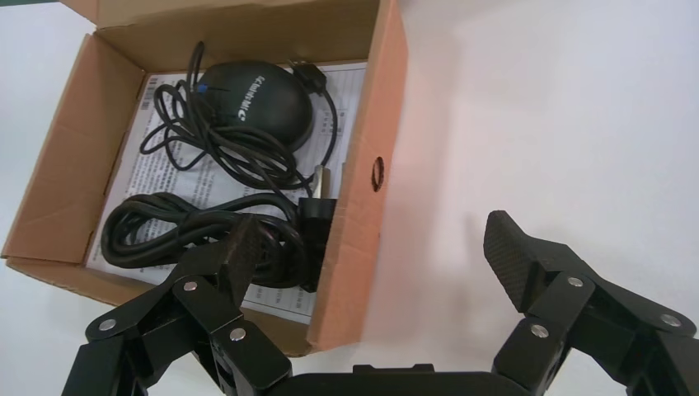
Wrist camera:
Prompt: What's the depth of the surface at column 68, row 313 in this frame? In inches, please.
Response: 11.1 inches

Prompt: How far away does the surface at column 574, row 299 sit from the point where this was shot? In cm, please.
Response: 9.0 centimetres

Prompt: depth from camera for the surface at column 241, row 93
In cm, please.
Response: 21.7 centimetres

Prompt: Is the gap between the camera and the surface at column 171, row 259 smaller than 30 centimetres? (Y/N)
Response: Y

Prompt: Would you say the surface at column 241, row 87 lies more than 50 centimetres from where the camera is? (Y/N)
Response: N

